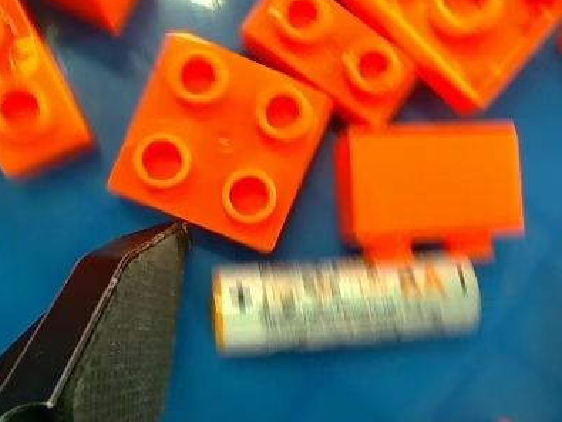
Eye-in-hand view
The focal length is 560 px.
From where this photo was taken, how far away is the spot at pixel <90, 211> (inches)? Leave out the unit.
4.0
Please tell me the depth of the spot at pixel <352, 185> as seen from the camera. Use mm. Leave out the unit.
97
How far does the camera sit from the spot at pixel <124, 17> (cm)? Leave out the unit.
10.4
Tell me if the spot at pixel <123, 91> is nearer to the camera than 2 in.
No
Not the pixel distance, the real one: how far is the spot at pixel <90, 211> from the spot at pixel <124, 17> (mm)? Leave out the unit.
36
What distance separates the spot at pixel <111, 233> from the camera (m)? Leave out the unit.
0.102
